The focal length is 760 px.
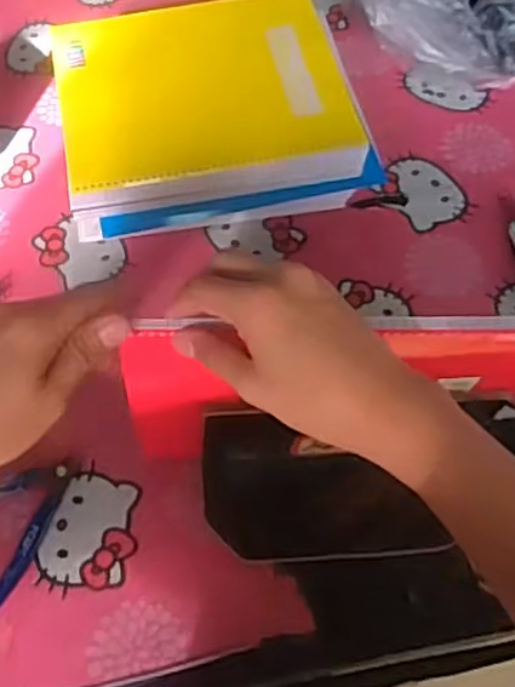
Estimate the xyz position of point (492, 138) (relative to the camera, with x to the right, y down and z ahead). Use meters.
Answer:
(0.231, -0.206, 0.770)

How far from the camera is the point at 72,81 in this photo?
635mm

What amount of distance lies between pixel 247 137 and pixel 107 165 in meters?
0.121

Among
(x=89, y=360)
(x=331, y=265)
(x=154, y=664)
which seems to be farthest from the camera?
(x=331, y=265)

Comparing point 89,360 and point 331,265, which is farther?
point 331,265

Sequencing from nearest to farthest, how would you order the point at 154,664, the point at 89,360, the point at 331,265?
the point at 89,360 → the point at 154,664 → the point at 331,265

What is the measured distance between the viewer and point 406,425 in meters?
0.372

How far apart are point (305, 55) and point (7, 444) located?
1.470ft

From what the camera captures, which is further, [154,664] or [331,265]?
[331,265]

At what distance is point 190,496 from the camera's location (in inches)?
23.27

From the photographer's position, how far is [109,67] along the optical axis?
0.643 metres

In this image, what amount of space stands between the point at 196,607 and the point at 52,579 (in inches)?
4.16

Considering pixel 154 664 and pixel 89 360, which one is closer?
pixel 89 360

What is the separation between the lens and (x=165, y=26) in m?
0.674

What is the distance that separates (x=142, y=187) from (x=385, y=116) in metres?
0.297

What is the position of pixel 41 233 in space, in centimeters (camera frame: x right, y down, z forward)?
(-20.3, -10.3, 69.2)

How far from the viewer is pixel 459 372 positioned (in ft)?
1.620

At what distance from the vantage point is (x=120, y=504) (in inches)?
23.38

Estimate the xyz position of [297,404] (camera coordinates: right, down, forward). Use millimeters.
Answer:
(18, 28, 385)

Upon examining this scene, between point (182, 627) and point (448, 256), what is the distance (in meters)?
0.384

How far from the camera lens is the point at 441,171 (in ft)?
2.441

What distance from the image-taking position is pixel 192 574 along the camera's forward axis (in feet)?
1.895

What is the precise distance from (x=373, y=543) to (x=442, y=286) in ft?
0.748
